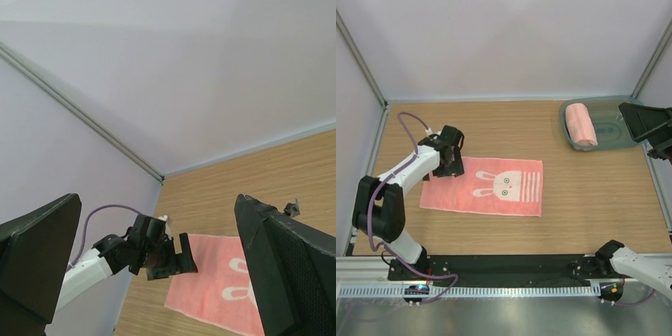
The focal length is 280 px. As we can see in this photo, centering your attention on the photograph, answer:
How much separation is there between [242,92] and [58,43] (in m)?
0.580

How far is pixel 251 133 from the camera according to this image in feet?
2.994

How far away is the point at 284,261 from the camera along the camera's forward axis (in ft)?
0.309

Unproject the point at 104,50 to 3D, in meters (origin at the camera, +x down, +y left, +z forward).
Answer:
(-0.350, 0.189, 0.809)

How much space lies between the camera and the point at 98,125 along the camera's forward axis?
1.101 metres

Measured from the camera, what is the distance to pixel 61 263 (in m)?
0.122

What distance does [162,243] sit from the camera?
27.45 inches

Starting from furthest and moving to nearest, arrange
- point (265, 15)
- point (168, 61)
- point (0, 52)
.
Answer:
point (0, 52), point (168, 61), point (265, 15)

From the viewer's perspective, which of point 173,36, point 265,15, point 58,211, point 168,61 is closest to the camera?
point 58,211

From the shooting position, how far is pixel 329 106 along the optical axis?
75.5cm

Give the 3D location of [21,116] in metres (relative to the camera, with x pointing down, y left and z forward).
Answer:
(-0.176, 0.500, 0.921)

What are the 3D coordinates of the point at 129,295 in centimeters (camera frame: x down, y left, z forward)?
(45.0, 13.4, 95.8)

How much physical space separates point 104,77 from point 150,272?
0.619 meters

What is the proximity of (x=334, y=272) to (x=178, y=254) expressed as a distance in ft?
2.207

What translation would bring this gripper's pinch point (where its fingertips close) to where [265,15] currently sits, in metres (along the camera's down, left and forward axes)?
(-0.360, -0.225, 0.464)

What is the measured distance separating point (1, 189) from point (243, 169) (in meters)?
0.782

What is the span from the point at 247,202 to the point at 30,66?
1039mm

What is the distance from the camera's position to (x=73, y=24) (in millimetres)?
767

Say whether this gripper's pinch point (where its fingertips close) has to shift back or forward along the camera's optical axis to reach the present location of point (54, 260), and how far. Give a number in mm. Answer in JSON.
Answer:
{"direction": "back", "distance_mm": 35}

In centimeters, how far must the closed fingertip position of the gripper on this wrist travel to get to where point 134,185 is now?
105.0

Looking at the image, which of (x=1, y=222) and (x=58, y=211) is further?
(x=1, y=222)

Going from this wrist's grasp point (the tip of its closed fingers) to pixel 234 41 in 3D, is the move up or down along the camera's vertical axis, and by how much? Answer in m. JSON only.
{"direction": "up", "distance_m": 0.332}

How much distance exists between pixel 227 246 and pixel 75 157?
628 mm

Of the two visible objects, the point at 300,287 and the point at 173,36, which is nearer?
the point at 300,287

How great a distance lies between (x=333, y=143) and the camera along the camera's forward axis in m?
0.750

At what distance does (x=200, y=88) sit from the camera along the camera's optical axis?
82.2cm

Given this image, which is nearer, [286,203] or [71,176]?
[286,203]
